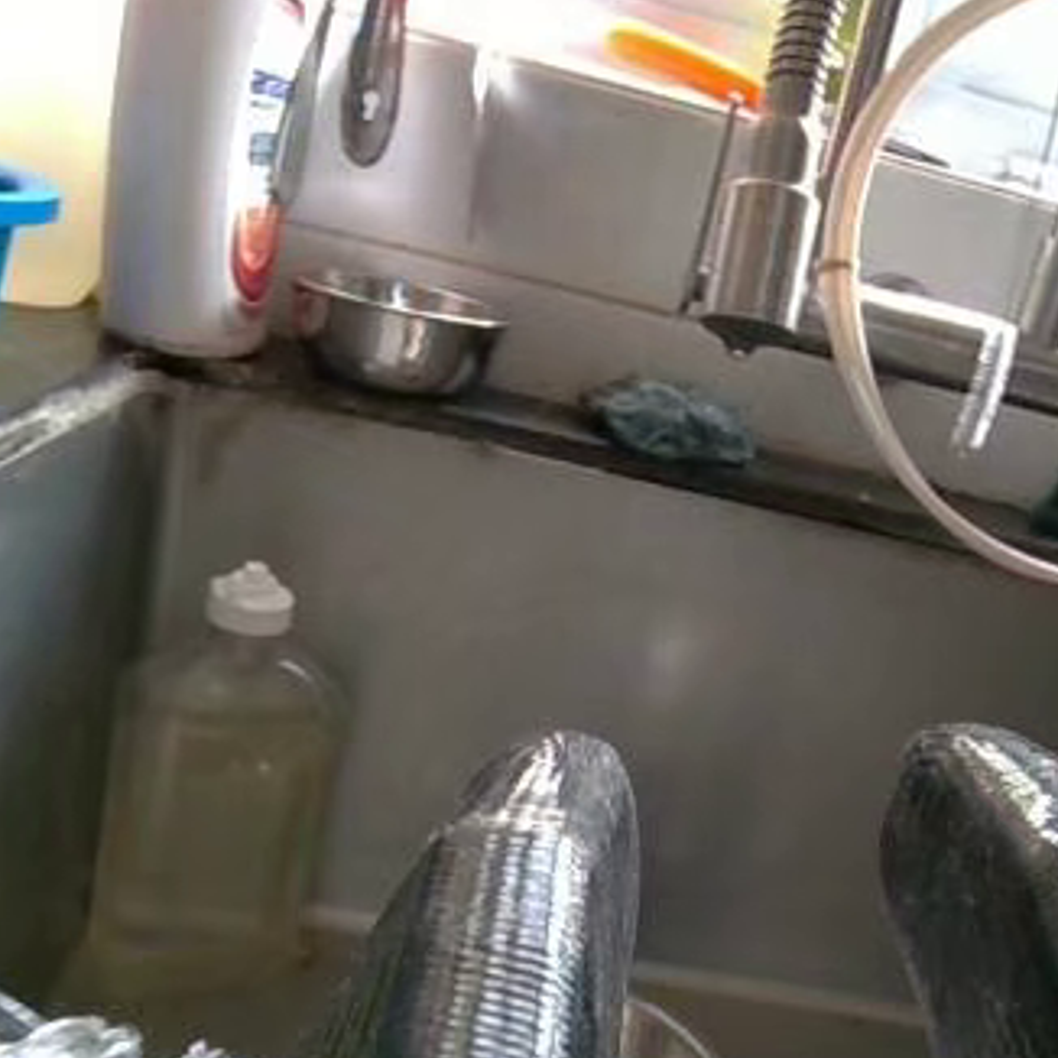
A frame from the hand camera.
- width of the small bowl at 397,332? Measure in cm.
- 7.1 centimeters.
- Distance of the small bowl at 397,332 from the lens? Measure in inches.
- 19.1 inches.
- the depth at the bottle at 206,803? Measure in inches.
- 18.8 inches.
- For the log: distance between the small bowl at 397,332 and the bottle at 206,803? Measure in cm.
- 19.0 centimeters.
